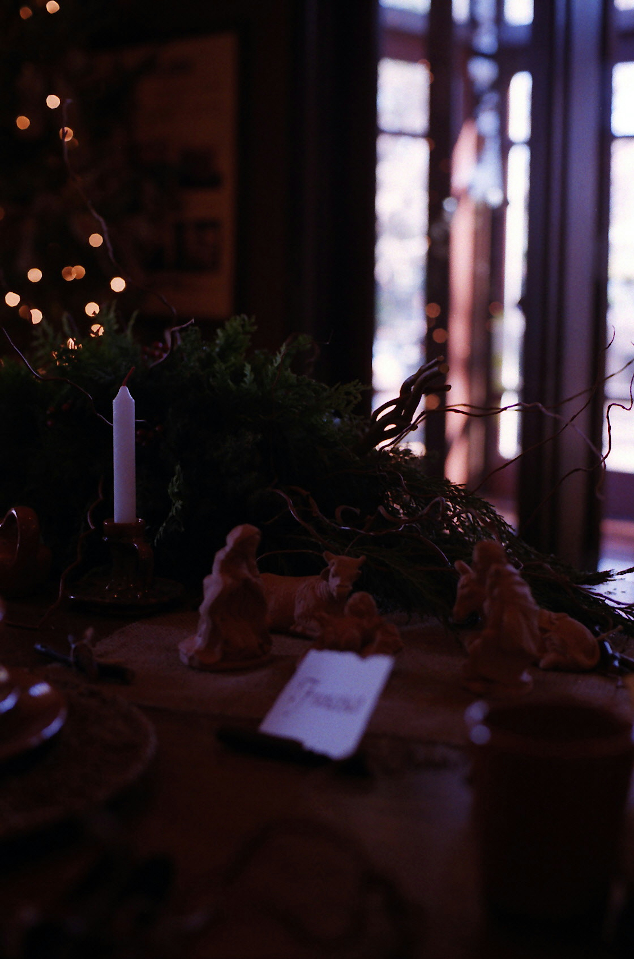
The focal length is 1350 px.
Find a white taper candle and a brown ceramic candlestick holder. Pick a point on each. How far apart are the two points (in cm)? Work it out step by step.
White taper candle: pixel (124, 457), depth: about 121.5 cm
Brown ceramic candlestick holder: pixel (126, 575), depth: about 126.2 cm
Gap in the image plane: about 11.0 cm
Depth gap = 126.2 - 121.5 = 4.7 cm
Distance = sqrt(gap in the image plane^2 + depth gap^2) = sqrt(11.0^2 + 4.7^2) = 12.0 cm
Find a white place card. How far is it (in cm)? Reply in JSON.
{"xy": [328, 701], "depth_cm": 98.0}
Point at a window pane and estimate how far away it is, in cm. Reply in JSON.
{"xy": [513, 295], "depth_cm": 449.0}
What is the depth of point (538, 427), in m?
2.962
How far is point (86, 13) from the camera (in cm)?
298.1
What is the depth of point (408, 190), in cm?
333.0
